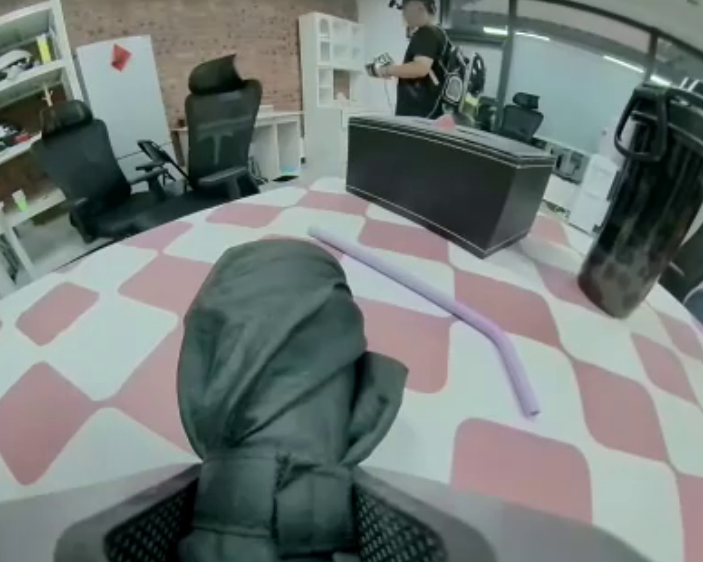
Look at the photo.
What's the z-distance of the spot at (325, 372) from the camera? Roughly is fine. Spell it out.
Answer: Nine centimetres.
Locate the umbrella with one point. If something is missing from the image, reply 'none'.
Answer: (272, 361)
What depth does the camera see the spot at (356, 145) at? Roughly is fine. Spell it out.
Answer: Thirty-four centimetres.
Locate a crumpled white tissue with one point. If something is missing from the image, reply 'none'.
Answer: none
